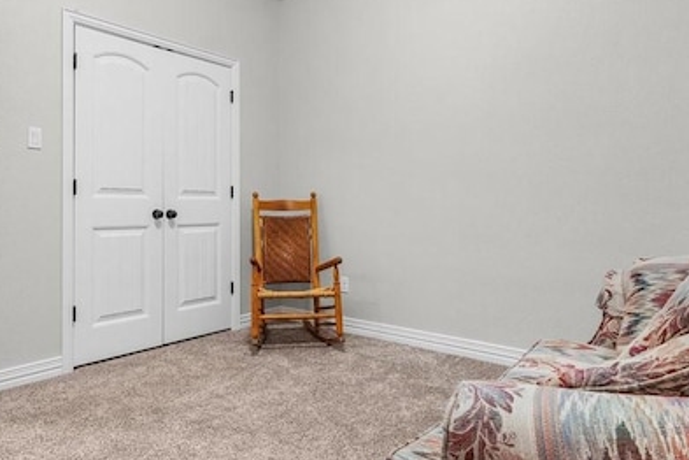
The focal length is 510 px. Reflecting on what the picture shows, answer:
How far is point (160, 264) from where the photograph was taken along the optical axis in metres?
3.18

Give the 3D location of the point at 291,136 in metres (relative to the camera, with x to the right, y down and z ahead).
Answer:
(-0.42, -0.74, 3.95)

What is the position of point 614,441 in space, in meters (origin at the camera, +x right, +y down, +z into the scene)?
(0.28, 0.22, 0.58)

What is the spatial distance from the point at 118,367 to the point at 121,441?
960 millimetres

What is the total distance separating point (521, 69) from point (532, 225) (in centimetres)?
87

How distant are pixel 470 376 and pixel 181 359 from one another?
63.9 inches

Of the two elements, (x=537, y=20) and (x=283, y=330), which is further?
(x=283, y=330)

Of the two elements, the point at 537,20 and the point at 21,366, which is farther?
the point at 537,20

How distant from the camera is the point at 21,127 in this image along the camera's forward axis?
2419mm

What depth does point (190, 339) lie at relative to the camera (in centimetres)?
338

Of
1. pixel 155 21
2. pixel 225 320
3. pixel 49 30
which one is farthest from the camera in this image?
pixel 225 320

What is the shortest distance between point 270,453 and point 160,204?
1.87 metres

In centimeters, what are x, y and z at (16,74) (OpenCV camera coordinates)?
(-167, -79, 238)

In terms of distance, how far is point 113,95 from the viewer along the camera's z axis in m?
2.88

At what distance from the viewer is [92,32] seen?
2.74 metres

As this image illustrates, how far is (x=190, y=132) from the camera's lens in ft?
11.0

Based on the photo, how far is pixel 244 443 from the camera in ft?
6.33

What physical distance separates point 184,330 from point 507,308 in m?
2.02

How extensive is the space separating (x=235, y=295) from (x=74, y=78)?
1.85 metres

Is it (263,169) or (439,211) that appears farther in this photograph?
(263,169)

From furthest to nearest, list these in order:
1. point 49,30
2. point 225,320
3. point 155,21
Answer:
point 225,320
point 155,21
point 49,30

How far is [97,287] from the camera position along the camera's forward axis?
2818mm

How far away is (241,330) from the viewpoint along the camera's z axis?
3683 millimetres
